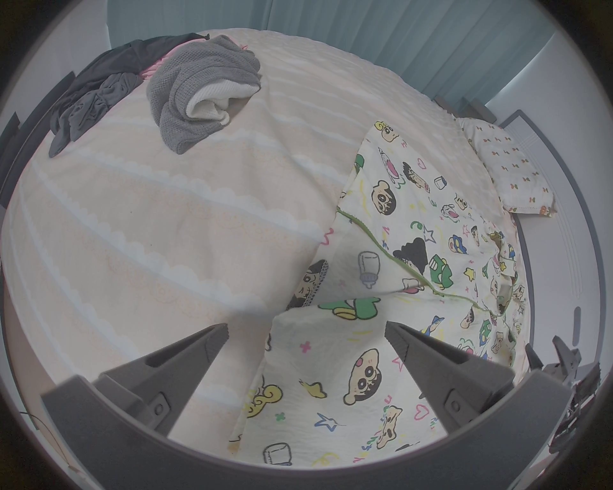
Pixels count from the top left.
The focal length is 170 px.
Prompt: distance from camera to the surface at (x=289, y=148)? A rough figure will do.
Response: around 165 mm

Prompt: Given the surface at (x=348, y=129) and the surface at (x=295, y=295), return the one farther from the camera.
Response: the surface at (x=348, y=129)

Prompt: Depth to the surface at (x=343, y=119), please. A rough figure will do.
Response: around 219 mm

Prompt: Tell me: the surface at (x=429, y=243) or the surface at (x=452, y=214), which is nearer the camera?
Response: the surface at (x=429, y=243)

Prompt: Give me the range from the camera to the surface at (x=412, y=176). A rough figure will do.
Response: around 213 mm

Prompt: distance the surface at (x=343, y=119) and the surface at (x=452, y=214)
A rough figure will do.
Response: around 236 mm

